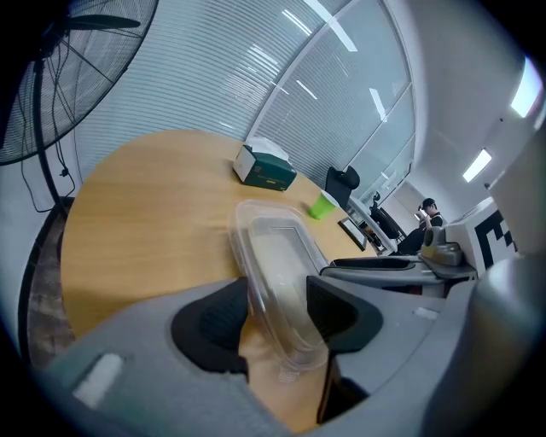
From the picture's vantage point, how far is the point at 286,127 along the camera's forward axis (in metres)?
0.75

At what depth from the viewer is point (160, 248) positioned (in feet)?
0.37

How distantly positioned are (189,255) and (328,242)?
31.9cm

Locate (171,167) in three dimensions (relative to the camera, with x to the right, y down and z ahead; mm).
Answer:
(-201, -96, 204)

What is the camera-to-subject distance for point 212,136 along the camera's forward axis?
443 millimetres

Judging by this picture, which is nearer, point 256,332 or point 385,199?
point 256,332

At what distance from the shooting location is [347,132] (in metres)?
0.93

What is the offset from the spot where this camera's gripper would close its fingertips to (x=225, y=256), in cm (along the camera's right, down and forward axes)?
(-7.0, -0.3, 4.4)

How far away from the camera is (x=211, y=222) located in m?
0.18

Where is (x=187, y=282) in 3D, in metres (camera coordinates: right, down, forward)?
(-0.088, 0.067, 0.107)

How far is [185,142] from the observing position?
11.92 inches

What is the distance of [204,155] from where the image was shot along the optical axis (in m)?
0.30

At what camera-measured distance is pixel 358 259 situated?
0.14m

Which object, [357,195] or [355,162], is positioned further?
[357,195]

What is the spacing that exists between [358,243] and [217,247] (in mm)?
499

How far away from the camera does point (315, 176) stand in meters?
1.21

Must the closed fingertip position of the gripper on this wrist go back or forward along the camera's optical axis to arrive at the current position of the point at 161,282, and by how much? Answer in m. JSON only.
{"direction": "back", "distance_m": 0.019}

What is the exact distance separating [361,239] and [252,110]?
859 mm

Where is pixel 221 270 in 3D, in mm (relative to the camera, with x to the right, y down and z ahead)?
(-62, 63, 137)

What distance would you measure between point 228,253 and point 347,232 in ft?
1.54

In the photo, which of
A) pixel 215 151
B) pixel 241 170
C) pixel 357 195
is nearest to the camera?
pixel 241 170

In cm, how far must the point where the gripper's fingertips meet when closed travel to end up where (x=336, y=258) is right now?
24.4

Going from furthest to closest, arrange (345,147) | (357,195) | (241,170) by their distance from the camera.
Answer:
(357,195) > (345,147) > (241,170)

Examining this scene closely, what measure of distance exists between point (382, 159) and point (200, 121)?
2146 mm

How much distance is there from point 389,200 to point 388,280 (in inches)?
136.57

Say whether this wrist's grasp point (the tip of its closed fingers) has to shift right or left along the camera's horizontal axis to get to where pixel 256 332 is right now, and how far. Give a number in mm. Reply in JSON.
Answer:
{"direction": "left", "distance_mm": 27}
